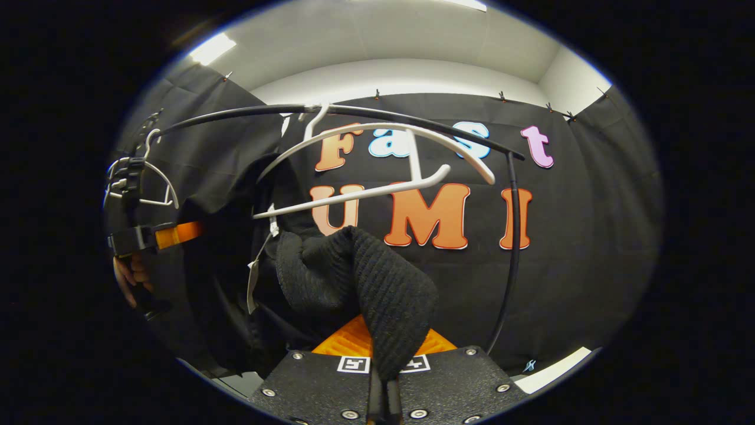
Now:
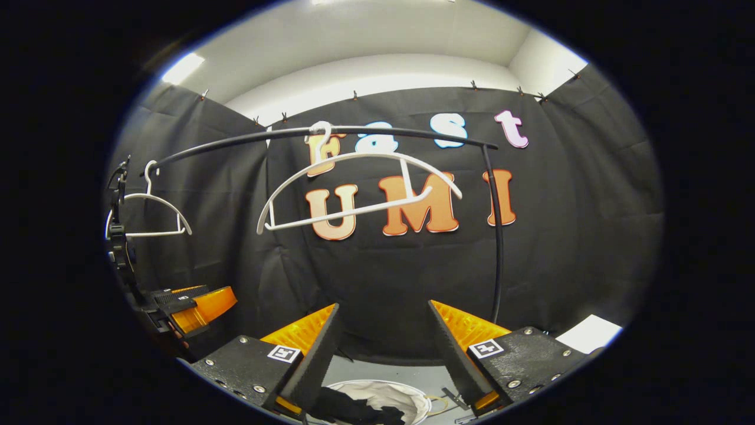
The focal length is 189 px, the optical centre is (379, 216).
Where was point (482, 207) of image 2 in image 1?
[495, 227]
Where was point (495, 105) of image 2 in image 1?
[522, 119]
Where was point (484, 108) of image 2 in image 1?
[510, 121]
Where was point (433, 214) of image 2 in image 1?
[441, 228]
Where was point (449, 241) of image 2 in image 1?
[454, 260]
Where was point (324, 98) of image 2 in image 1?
[346, 95]
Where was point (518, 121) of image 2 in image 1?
[544, 139]
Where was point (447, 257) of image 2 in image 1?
[449, 277]
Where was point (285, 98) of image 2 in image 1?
[309, 92]
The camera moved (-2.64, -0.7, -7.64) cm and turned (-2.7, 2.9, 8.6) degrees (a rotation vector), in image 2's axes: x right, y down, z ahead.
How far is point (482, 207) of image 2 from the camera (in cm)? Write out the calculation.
Same point in image 1: (495, 227)
Lens distortion: too large to triangulate
Estimated depth ≈ 77.2 cm
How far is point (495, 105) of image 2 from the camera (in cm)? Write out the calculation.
Same point in image 1: (522, 119)
Lens distortion: too large to triangulate
Estimated depth ≈ 75.6 cm
